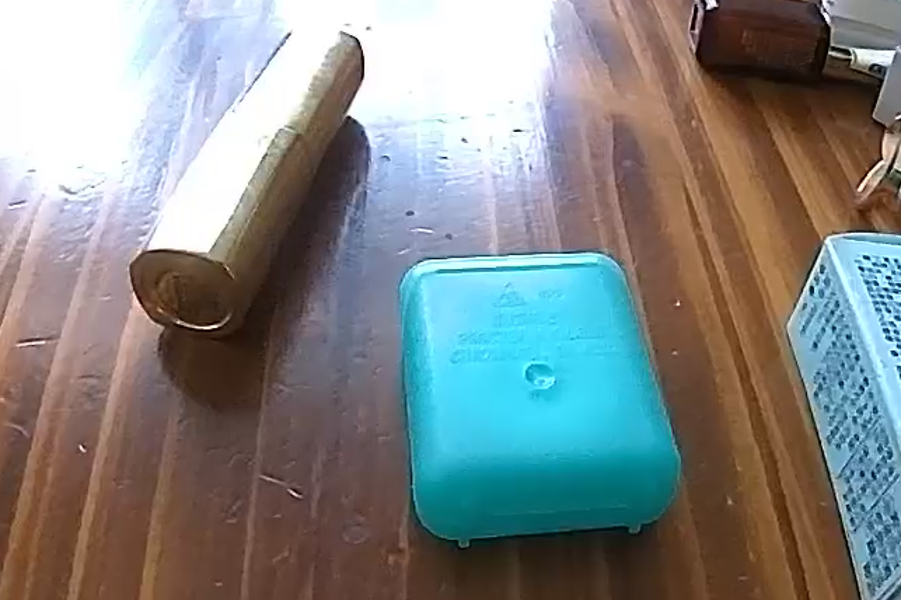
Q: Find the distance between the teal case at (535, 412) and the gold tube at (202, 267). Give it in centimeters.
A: 6.2 cm
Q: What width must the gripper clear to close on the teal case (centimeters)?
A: 3.8 cm
